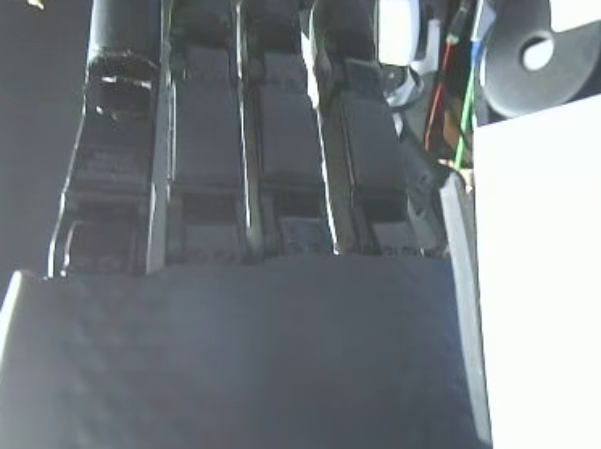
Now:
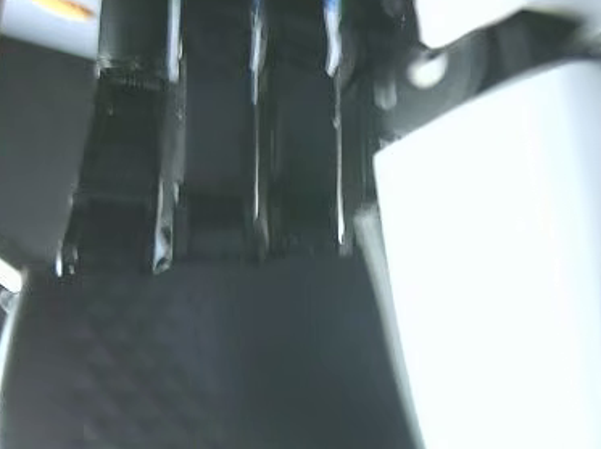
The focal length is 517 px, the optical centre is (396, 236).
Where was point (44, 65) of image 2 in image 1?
out of view
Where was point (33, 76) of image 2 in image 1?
out of view
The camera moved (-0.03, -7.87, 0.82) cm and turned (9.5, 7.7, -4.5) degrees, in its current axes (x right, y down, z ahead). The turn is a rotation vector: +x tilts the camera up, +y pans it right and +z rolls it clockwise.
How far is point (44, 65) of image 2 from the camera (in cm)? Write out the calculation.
Same point in image 1: out of view, so can't triangulate
Depth ≈ 58.8 cm
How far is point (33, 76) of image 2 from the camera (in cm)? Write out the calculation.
Same point in image 1: out of view, so can't triangulate
Depth ≈ 58.2 cm
